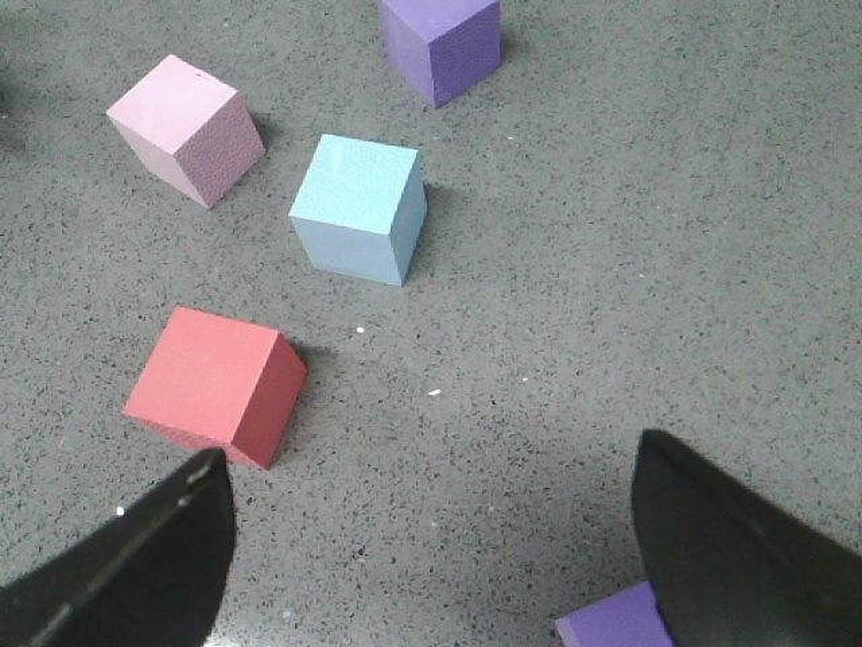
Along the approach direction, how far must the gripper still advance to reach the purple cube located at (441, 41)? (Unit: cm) 36.5 centimeters
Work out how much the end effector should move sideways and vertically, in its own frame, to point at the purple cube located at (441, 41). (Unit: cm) 0.3 centimeters to the right, 8.1 centimeters up
